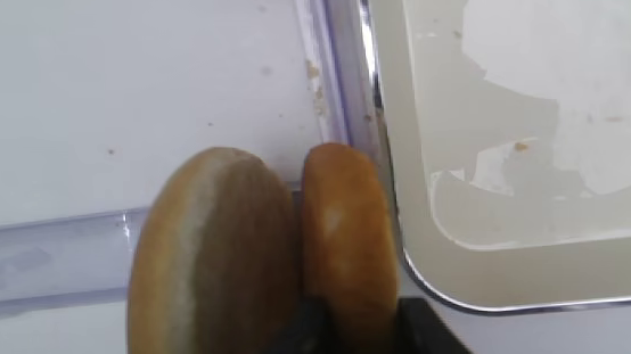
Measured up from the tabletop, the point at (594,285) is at 0.021 m.
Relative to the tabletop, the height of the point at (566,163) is 0.000 m.
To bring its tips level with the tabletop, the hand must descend 0.078 m.
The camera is 0.179 m above the tabletop.
